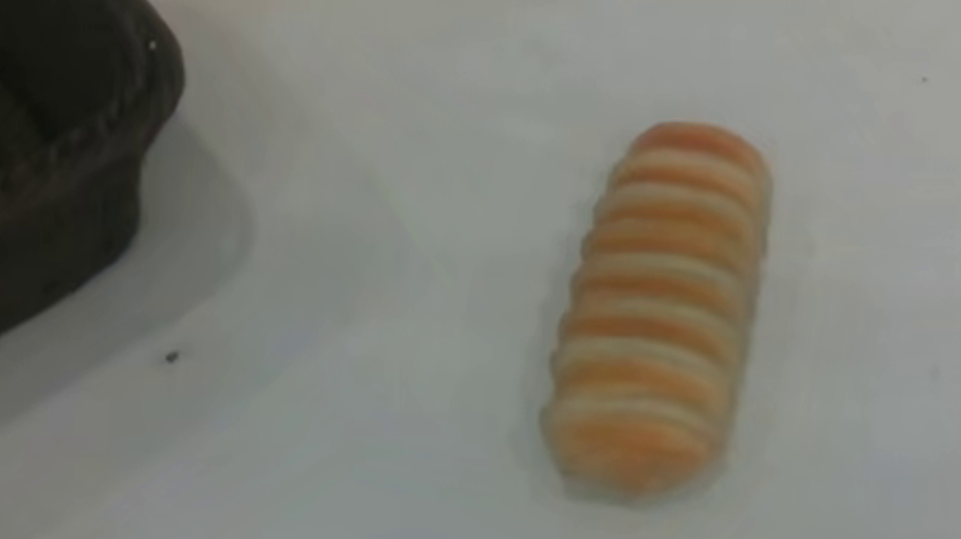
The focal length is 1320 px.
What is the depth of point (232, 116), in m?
0.55
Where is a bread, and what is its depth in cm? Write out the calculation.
Pixel: (651, 341)
Edge pixels: (570, 289), (747, 328)
Size in pixels = √((747 − 570)² + (328 − 289)²) = 181 px
Actual size ≈ 6.3 cm
Depth = focal length × actual size / size in pixels = 1320 × 6.3 / 181 = 45.9 cm
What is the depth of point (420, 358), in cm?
48.7
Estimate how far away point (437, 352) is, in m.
0.49
